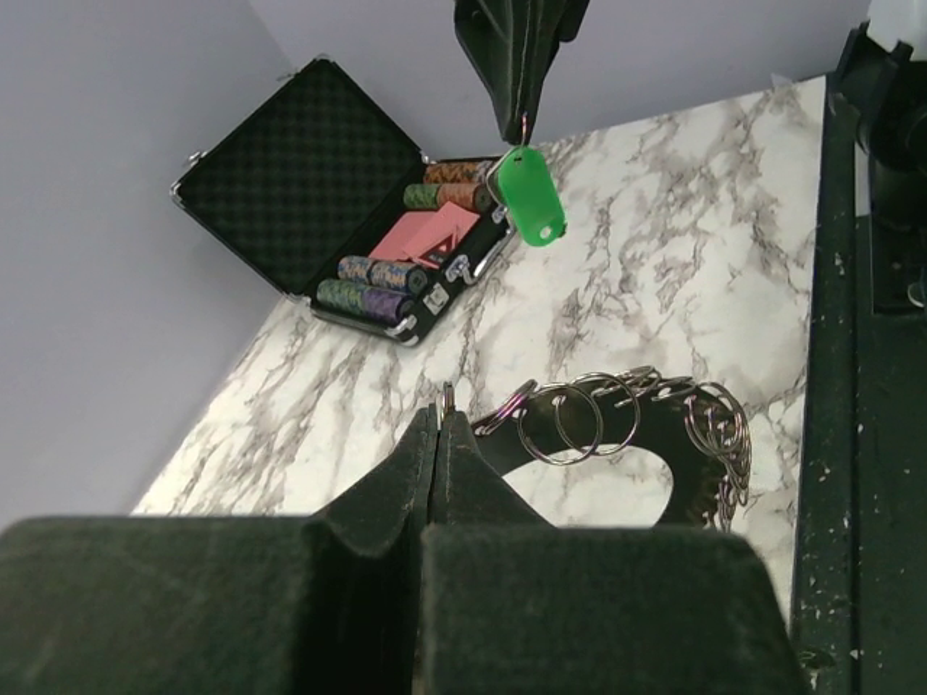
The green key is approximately 22 mm in width.
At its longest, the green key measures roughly 41 mm.
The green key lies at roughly 234 mm from the camera.
